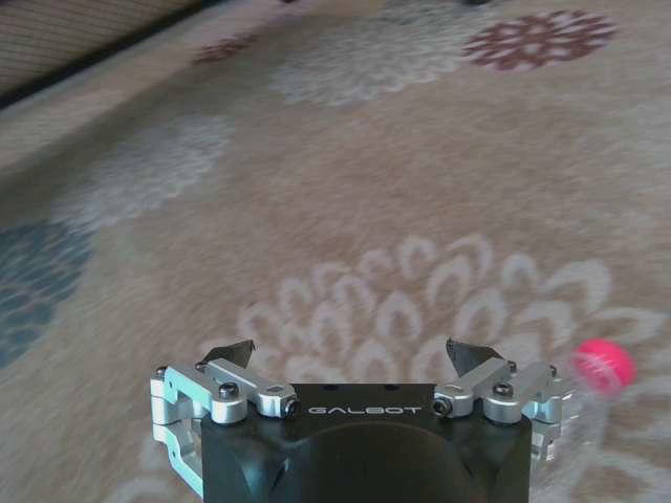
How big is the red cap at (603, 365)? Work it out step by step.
Real size ≈ 2.9 cm
Opposite edges: (587, 382), (621, 347)
Apparent size = √((621 − 587)² + (382 − 347)²) = 49 px
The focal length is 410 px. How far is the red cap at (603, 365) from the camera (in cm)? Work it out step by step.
Depth = focal length × real size / apparent size = 410 × 2.9 / 49 = 24.3 cm
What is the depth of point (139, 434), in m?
0.348
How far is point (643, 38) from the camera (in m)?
0.559
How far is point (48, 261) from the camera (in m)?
0.587
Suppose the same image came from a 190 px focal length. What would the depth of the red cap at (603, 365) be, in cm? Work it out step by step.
Depth = focal length × real size / apparent size = 190 × 2.9 / 49 = 11.2 cm
